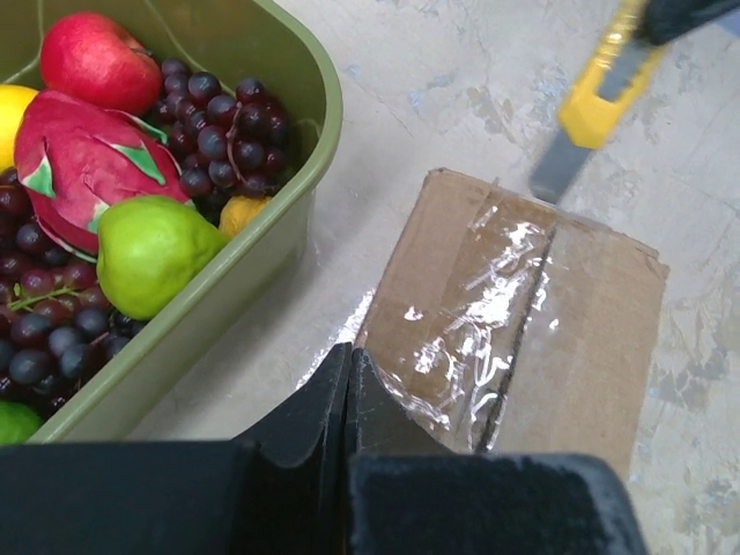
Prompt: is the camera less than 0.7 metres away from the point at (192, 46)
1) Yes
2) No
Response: 1)

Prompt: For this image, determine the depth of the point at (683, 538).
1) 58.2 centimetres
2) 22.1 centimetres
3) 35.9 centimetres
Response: 3)

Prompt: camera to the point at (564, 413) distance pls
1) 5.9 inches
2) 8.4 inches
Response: 1)

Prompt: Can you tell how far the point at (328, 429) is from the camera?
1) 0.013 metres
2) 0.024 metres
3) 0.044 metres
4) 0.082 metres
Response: 4)

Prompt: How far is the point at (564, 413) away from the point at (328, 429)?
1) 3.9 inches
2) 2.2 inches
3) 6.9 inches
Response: 1)

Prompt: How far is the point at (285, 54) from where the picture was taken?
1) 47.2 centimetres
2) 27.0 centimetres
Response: 2)

